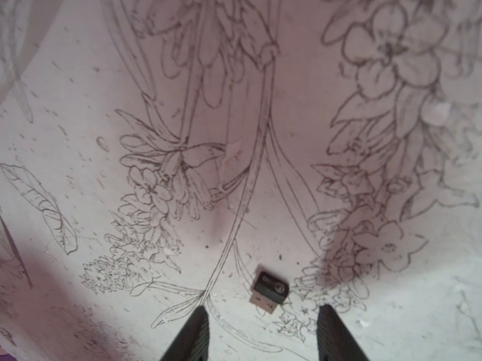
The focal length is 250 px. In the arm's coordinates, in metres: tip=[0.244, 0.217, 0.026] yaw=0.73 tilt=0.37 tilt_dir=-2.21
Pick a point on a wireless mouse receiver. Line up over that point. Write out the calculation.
Wireless mouse receiver: at (269, 293)
Spot straight below the gripper: (281, 275)
Gap right in the picture ~ -0.004 m
Gap up in the picture ~ -0.009 m
Picture right, in the arm's axes = (cos(yaw), sin(yaw)) = (cos(0.73), sin(0.73)) = (0.745, 0.667)
Picture up, in the arm's axes = (-sin(yaw), cos(yaw)) = (-0.667, 0.745)
Move = gap right * picture right + gap up * picture up = -0.004 * (0.745, 0.667) + (-0.009) * (-0.667, 0.745) = (0.003, -0.009) m
Goal = tip + move = (0.244, 0.217) + (0.003, -0.009) = (0.247, 0.208) m
Length of the move = sqrt(0.003**2 + (-0.009)**2) = 0.009 m
Lined up to begin with (within 0.02 m)? 0.009 < 0.02, so yes
